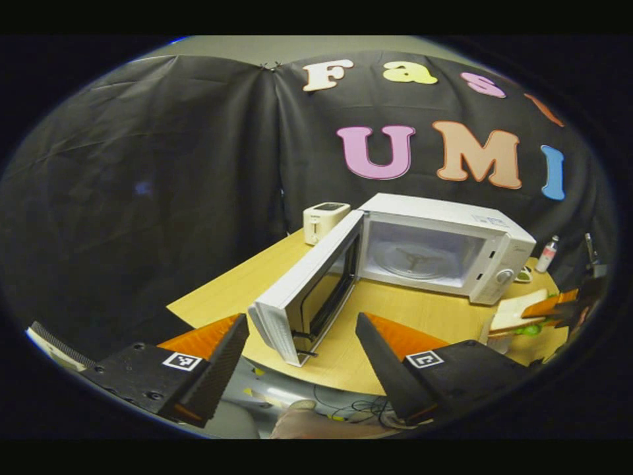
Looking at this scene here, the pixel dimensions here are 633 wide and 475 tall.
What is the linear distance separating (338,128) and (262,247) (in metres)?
0.72

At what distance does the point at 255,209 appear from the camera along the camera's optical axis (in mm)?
936

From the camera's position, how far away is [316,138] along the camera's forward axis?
85.4 cm

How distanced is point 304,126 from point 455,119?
656 mm

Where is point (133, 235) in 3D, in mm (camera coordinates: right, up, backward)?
(-580, 12, -485)

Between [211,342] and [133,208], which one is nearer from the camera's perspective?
[211,342]

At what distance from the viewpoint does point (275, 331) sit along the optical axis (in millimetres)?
218

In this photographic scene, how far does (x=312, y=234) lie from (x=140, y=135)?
2.457ft

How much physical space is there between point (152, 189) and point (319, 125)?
74.1cm

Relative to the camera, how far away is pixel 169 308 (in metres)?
0.43

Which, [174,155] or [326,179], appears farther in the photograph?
[326,179]

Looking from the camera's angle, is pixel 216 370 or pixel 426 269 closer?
pixel 216 370

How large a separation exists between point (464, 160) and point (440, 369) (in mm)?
764

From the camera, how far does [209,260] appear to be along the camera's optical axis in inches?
29.90

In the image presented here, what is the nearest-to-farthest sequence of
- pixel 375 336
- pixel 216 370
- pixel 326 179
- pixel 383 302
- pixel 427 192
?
pixel 216 370
pixel 375 336
pixel 383 302
pixel 427 192
pixel 326 179

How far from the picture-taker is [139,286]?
0.51m

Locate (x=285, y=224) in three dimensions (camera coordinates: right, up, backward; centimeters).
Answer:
(-16.5, 7.9, -112.8)

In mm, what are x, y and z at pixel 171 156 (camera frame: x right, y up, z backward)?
(-497, 329, -557)

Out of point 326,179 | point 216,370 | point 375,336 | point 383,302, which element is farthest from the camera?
point 326,179

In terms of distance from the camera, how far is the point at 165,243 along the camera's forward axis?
1.946 ft

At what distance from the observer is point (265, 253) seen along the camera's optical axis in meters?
0.77

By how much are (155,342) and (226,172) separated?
83.7 cm

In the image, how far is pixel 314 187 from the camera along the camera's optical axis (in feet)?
3.10
